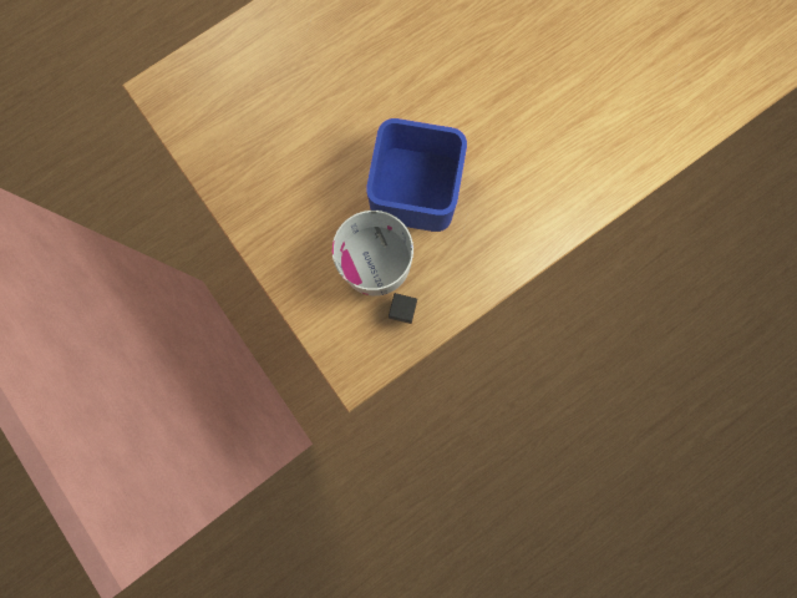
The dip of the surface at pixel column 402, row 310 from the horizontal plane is 1°.
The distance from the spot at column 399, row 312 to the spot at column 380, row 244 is 0.11 m.
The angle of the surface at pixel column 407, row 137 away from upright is 0°.
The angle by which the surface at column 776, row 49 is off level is 0°.
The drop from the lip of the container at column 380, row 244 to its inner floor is 0.06 m.
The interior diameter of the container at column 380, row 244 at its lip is 0.10 m.
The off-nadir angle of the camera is 8°.
